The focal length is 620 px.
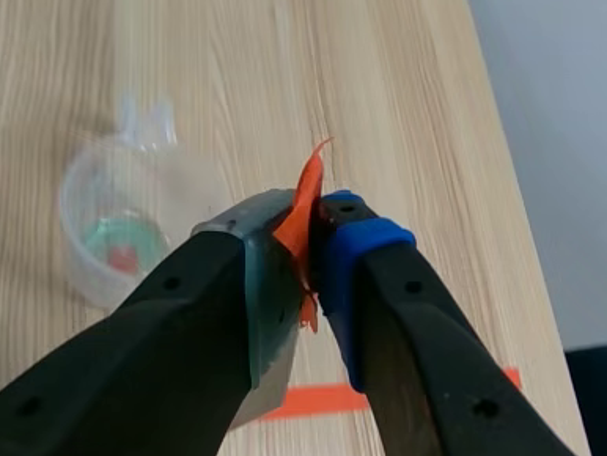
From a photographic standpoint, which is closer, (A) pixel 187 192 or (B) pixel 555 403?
(A) pixel 187 192

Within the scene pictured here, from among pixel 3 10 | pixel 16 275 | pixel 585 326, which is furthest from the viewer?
pixel 585 326

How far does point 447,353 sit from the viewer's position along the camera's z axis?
0.244 feet

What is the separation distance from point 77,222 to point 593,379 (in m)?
0.476

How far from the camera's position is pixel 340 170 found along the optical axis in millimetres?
533

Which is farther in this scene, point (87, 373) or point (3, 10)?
point (3, 10)

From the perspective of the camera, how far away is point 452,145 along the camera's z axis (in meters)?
0.601

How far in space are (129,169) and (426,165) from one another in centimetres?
27.0

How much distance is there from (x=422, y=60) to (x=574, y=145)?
0.482 metres

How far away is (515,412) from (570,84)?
0.952 meters

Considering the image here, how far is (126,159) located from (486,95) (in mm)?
391

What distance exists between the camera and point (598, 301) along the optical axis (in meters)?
1.228

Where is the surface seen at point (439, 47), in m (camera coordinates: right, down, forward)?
(0.147, -0.195, 0.647)

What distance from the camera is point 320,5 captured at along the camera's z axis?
23.44 inches

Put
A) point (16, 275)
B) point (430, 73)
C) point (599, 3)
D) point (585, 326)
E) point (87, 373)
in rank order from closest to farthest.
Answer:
point (87, 373), point (16, 275), point (430, 73), point (599, 3), point (585, 326)

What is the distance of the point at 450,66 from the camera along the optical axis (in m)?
0.644

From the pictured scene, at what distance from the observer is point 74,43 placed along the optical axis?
474 millimetres

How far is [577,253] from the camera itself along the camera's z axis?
1.155m

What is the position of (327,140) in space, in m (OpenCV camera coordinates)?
(0.022, -0.075, 0.527)

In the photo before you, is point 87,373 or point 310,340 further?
point 310,340

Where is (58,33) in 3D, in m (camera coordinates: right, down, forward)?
(-0.181, -0.145, 0.471)

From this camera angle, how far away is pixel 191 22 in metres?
0.524

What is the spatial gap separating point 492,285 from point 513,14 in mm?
496
